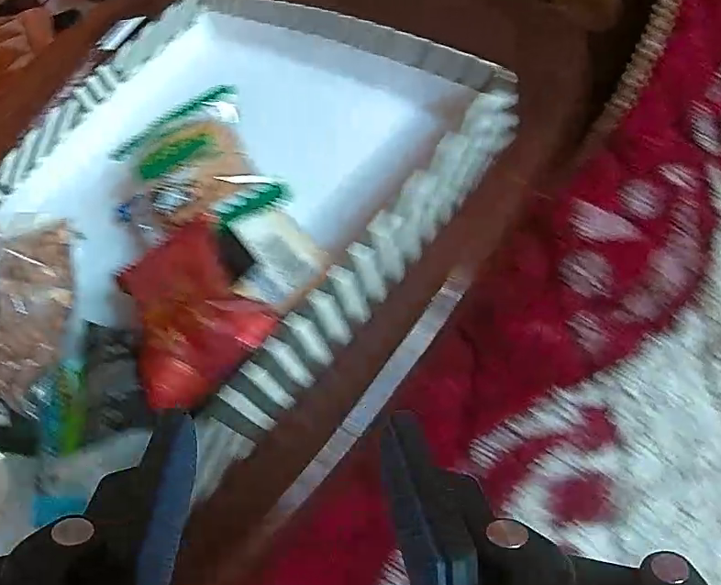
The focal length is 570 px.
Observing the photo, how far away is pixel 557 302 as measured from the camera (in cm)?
23.1

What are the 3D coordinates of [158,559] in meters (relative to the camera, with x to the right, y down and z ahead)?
(-0.030, 0.041, 0.075)

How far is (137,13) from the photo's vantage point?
1.298 feet

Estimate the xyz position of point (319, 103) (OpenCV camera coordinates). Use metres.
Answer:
(-0.020, -0.100, 0.286)

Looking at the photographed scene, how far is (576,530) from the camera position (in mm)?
182

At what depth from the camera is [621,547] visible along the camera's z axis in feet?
0.57

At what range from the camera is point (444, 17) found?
0.31 meters

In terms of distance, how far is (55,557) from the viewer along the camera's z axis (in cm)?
6.4

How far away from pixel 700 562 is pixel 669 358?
81mm

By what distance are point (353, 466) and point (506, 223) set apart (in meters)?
0.12

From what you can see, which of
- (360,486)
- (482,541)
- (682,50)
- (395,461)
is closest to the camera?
(482,541)

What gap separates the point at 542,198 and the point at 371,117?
0.09m

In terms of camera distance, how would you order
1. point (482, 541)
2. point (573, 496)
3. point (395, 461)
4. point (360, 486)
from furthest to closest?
1. point (360, 486)
2. point (573, 496)
3. point (395, 461)
4. point (482, 541)

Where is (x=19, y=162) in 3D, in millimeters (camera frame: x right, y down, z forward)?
(-200, -77, 284)

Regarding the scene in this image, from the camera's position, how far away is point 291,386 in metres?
0.20

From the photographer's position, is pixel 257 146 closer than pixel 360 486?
No

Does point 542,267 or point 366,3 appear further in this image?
point 366,3

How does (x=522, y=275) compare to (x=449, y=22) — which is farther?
(x=449, y=22)

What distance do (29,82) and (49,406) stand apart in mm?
329

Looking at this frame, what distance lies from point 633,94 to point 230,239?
243 millimetres

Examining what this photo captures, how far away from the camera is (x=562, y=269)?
23.6cm

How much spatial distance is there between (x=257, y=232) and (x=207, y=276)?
0.04m

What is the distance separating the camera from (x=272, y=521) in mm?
197
